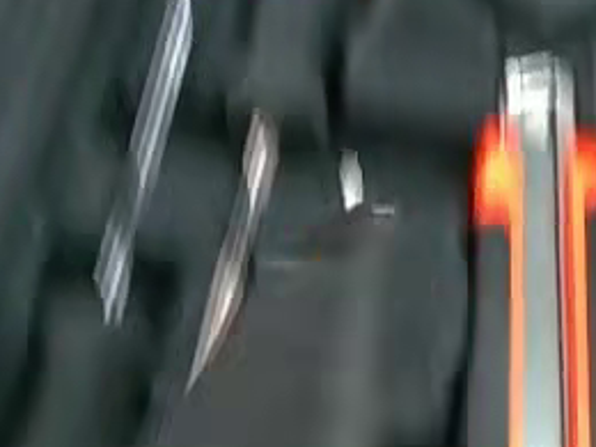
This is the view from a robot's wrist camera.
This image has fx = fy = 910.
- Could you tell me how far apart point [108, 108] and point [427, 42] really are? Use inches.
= 2.8
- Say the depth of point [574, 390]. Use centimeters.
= 17.0
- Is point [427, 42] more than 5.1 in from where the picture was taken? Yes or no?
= Yes
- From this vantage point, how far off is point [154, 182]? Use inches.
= 7.6
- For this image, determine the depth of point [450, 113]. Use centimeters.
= 20.3
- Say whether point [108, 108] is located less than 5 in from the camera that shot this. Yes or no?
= No
